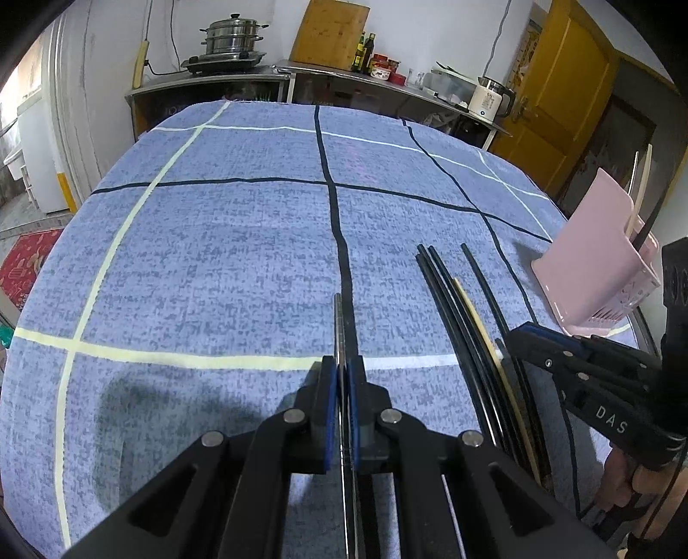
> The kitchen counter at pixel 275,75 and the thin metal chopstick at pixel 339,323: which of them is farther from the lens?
the kitchen counter
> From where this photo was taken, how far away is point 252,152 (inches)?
9.3 inches
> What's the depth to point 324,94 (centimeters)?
108.8 centimeters
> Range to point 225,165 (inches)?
8.4 inches
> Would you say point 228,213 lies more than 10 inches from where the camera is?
no
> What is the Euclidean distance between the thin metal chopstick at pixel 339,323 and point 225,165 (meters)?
0.189 meters
